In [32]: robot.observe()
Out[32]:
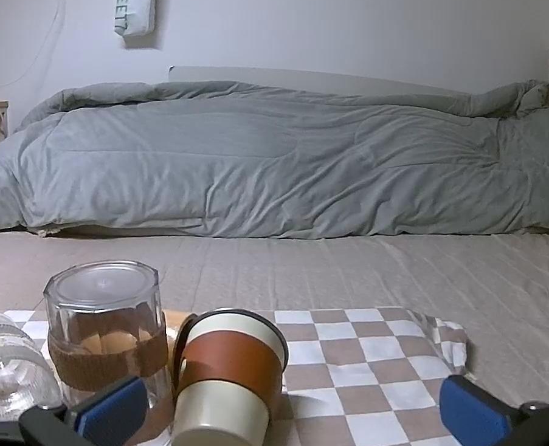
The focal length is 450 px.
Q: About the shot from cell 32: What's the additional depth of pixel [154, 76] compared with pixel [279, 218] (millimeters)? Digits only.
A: 291
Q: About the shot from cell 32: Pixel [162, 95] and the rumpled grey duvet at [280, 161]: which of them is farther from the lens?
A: pixel [162, 95]
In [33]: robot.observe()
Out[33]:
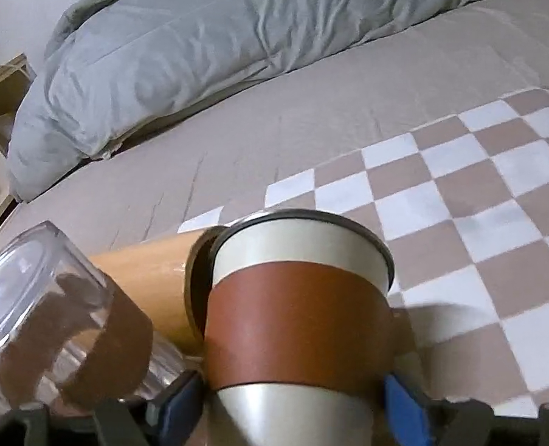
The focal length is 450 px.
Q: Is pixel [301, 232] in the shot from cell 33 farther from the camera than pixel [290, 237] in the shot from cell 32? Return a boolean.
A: false
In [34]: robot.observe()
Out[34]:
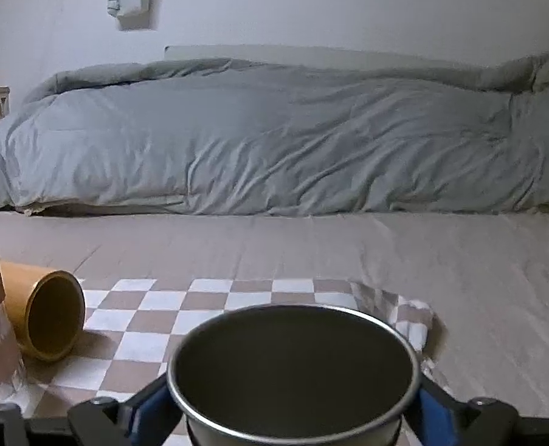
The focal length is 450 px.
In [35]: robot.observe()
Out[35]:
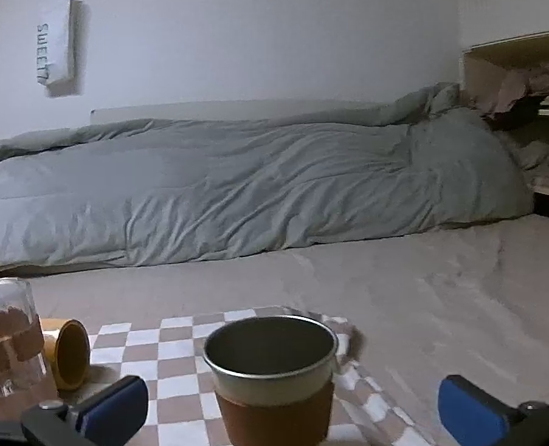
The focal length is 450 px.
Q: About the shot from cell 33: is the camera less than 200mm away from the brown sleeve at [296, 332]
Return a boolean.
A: true
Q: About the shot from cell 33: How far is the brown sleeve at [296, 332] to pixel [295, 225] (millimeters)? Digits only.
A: 33
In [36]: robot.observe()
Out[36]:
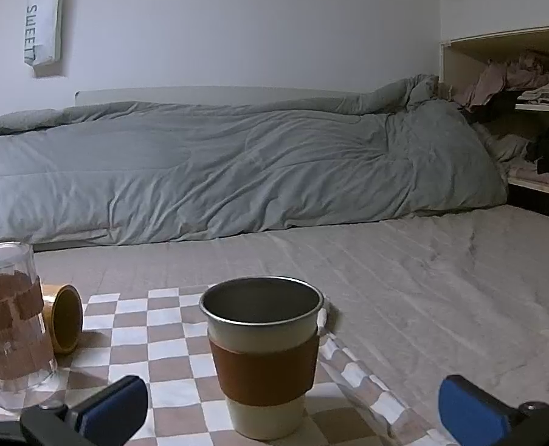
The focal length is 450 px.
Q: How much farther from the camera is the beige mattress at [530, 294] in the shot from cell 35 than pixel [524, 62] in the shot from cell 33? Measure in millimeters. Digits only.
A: 234
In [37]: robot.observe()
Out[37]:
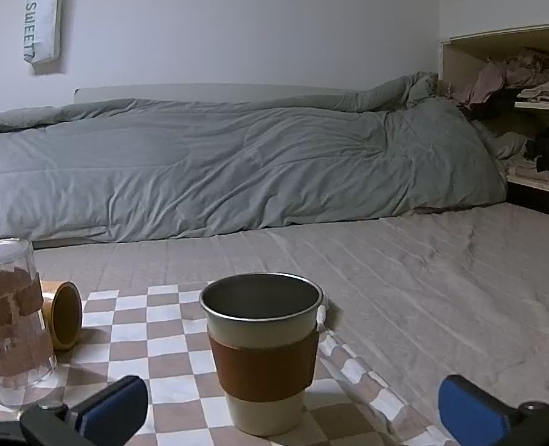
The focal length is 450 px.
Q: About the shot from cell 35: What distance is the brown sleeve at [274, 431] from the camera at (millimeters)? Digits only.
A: 242
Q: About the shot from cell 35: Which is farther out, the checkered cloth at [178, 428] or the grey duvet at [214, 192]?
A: grey duvet
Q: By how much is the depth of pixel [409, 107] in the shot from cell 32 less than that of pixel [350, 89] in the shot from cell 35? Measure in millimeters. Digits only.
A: 245
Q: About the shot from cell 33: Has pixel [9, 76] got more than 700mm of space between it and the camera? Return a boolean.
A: true
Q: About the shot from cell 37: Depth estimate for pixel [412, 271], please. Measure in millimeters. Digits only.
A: 842
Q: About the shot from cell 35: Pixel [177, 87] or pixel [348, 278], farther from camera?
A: pixel [177, 87]
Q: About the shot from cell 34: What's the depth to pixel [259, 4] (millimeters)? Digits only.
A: 1262
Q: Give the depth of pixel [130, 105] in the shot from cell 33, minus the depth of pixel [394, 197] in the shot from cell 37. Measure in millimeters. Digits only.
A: -407
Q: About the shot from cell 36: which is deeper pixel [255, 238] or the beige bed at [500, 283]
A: pixel [255, 238]
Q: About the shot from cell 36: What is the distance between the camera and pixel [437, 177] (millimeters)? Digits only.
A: 1291
